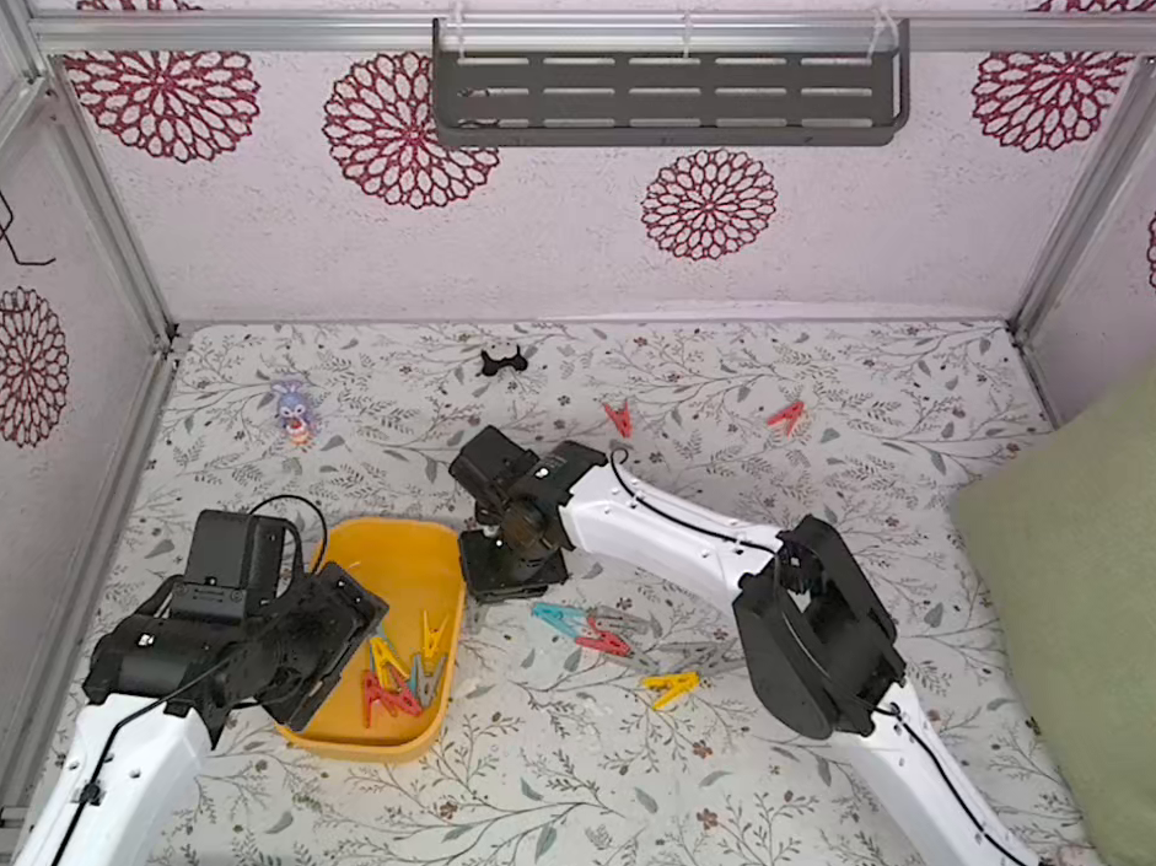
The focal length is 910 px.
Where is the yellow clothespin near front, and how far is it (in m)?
(670, 688), 0.913 m
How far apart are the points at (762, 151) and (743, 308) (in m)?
0.247
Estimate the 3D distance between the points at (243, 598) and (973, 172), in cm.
98.1
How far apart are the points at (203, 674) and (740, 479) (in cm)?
70.8
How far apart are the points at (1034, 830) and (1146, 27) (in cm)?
81.4
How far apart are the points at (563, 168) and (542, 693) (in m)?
0.607
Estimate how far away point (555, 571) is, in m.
0.911
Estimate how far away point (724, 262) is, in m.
1.226
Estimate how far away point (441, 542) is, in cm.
95.6
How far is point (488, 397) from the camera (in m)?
1.164
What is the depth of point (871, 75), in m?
0.952
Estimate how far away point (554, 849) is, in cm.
82.4
